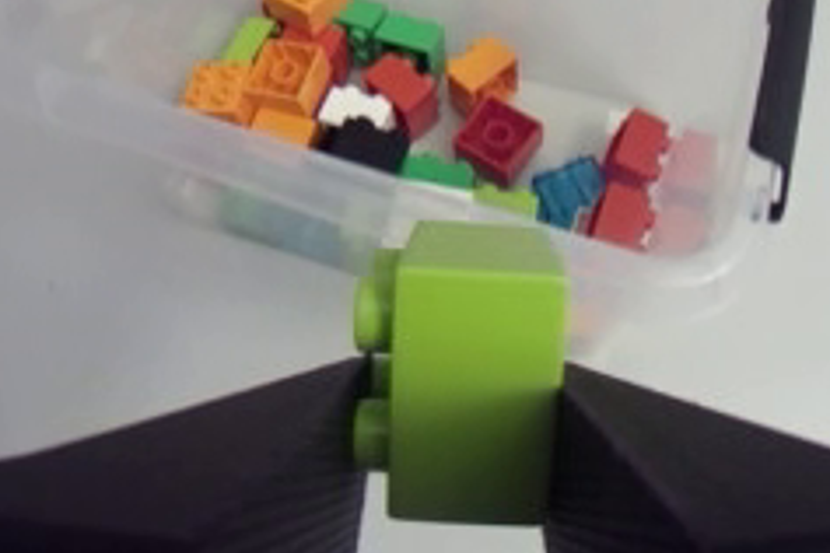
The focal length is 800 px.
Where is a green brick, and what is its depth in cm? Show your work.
Pixel: (460, 299)
Edges: (390, 369), (558, 377)
Apparent span = √((558 − 390)² + (377 − 369)²) = 168 px
Physical span ≈ 2.0 cm
Depth = focal length × physical span / apparent span = 800 × 2.0 / 168 = 9.5 cm
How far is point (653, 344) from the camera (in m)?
0.35
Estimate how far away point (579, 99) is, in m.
0.41
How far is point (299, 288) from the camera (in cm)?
37.5
